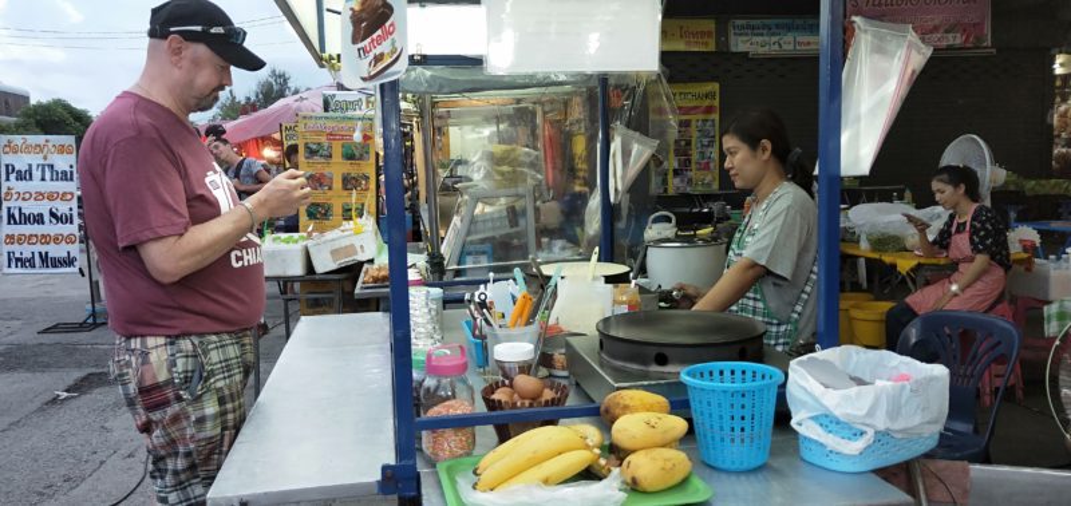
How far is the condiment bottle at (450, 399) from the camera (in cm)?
180.9
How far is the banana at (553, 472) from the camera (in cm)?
143.8
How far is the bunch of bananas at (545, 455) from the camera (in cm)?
147.1
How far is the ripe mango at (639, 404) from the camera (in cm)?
165.1
